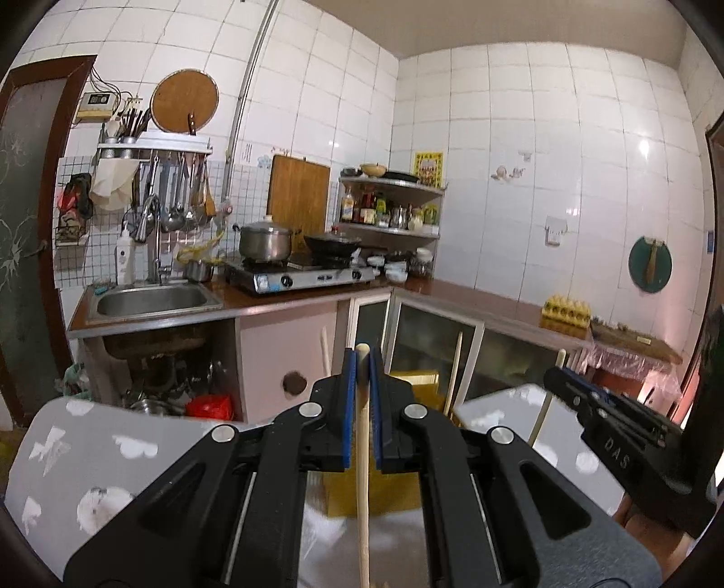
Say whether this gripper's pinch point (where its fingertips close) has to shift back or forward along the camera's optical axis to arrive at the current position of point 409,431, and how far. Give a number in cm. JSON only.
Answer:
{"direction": "back", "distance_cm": 5.7}

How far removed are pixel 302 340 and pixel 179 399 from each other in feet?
2.397

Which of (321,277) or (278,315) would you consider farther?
(321,277)

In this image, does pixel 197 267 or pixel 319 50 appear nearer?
pixel 197 267

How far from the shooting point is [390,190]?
190.3 cm

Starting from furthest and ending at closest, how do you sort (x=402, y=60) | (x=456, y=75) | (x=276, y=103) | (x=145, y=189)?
(x=402, y=60) > (x=456, y=75) > (x=276, y=103) > (x=145, y=189)

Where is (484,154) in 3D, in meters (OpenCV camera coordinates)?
(0.852, -0.929, 1.645)

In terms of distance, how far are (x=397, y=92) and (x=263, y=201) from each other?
5.313 feet

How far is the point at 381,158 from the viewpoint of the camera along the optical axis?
2.114m

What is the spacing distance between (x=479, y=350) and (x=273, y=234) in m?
1.102

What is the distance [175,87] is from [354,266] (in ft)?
4.528

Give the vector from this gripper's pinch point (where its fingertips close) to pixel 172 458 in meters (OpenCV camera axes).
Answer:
(-0.257, 0.198, 0.131)

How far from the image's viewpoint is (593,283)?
1.264 m

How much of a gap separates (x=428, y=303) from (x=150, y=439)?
1327 mm

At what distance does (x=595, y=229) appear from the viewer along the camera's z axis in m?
1.217

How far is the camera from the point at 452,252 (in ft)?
6.246

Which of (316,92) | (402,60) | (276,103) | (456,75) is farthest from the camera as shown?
(402,60)

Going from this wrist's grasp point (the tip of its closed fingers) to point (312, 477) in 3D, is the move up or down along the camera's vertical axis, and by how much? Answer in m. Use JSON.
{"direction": "down", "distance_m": 0.215}

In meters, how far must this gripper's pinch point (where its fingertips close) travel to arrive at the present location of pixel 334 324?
1.257

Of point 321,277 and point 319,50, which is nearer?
point 321,277

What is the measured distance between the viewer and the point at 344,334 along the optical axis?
4.533 feet

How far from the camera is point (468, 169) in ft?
5.732

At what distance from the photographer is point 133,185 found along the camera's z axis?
0.869 meters

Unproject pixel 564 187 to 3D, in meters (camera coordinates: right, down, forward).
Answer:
(1.258, -0.622, 1.318)

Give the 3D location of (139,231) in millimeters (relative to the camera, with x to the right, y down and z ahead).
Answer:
(-803, -205, 758)

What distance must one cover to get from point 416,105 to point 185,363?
2.444 meters

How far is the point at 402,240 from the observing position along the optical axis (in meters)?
2.106
